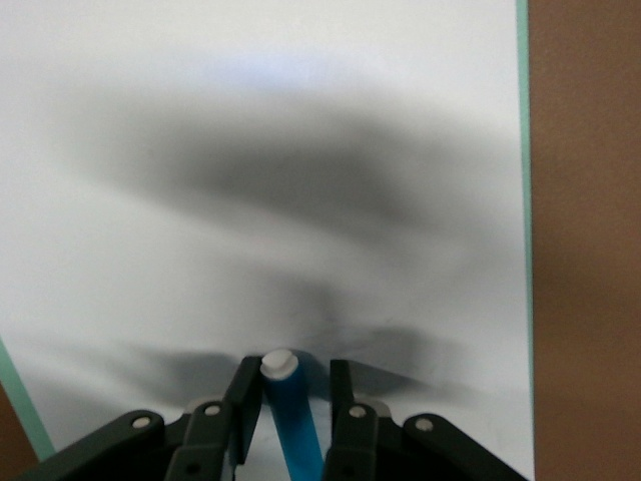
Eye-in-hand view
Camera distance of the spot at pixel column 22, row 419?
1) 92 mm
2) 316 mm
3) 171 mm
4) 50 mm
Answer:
3)
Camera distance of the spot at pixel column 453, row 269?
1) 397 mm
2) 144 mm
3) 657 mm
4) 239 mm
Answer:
2)
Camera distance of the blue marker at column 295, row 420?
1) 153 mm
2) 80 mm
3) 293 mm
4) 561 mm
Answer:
1)
